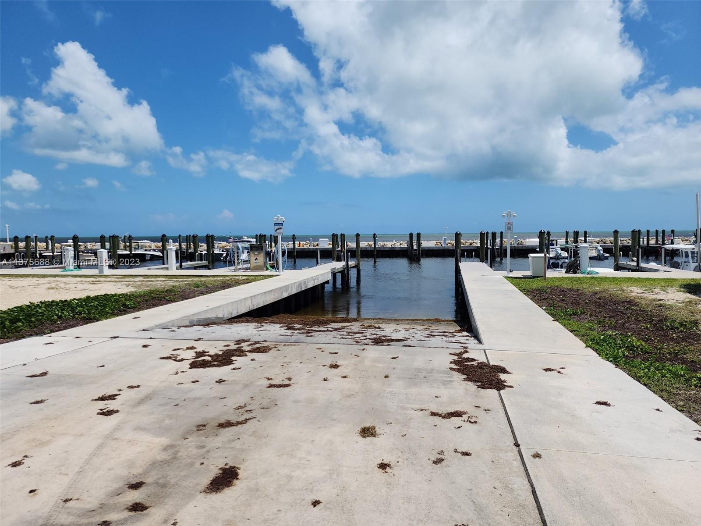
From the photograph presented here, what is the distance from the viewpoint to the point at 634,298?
10398 mm

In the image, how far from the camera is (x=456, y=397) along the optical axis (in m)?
4.34

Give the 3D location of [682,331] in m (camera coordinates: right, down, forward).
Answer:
(5.24, 1.08, 7.05)

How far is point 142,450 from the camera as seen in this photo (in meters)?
3.27

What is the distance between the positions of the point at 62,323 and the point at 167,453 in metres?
6.56

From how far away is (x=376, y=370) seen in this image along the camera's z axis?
17.4 ft

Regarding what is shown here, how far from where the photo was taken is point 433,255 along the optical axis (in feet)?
154

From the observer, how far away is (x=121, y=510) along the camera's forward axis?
2.57 metres

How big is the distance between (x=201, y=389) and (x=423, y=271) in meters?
28.4

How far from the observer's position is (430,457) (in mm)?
3143

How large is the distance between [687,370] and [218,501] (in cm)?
536

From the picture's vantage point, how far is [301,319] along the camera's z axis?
10922 mm

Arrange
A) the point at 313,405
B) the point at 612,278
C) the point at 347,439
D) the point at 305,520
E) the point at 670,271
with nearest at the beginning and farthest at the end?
1. the point at 305,520
2. the point at 347,439
3. the point at 313,405
4. the point at 612,278
5. the point at 670,271

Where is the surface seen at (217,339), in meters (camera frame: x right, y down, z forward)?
(-2.11, 1.20, 7.07)

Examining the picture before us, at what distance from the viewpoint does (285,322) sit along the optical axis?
32.4 ft

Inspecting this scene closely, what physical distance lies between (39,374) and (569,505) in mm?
5431

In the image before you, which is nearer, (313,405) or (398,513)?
(398,513)

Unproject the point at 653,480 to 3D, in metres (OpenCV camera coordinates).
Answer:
(1.92, 1.38, 2.82)

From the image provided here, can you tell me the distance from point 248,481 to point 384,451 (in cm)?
98

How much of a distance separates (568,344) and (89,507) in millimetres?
6020

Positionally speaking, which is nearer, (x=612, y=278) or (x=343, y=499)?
(x=343, y=499)

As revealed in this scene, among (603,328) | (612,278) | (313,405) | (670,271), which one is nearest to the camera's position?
(313,405)

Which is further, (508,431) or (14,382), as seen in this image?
(14,382)
